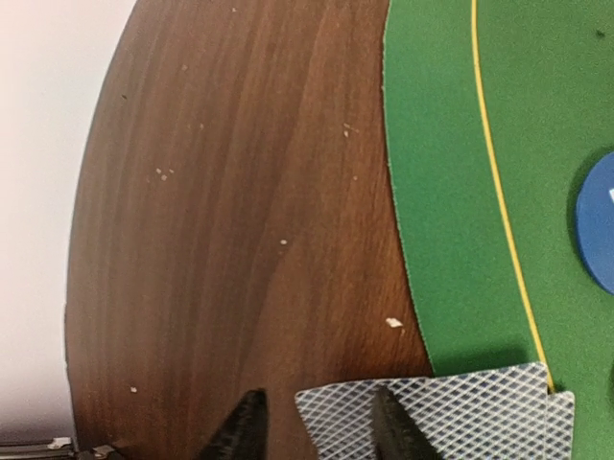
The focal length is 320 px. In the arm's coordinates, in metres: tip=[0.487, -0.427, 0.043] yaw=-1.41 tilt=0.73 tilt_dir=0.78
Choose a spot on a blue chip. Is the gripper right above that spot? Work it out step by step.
Blue chip: at (596, 198)
Spot straight below the gripper: (344, 387)
Gap right in the image: about 0.089 m
Gap up in the image: about 0.061 m
Image right, in the arm's axes = (cos(yaw), sin(yaw)) = (cos(-1.41), sin(-1.41)) = (0.160, -0.987)
Image up, in the arm's axes = (-sin(yaw), cos(yaw)) = (0.987, 0.160)
Move = gap right * image right + gap up * image up = 0.089 * (0.160, -0.987) + 0.061 * (0.987, 0.160) = (0.074, -0.078) m
New position = tip + move = (0.487, -0.427) + (0.074, -0.078) = (0.561, -0.505) m
Distance to move = sqrt(0.074^2 + (-0.078)^2) = 0.108 m
Lined up (within 0.02 m)? 0.108 >= 0.02, so no
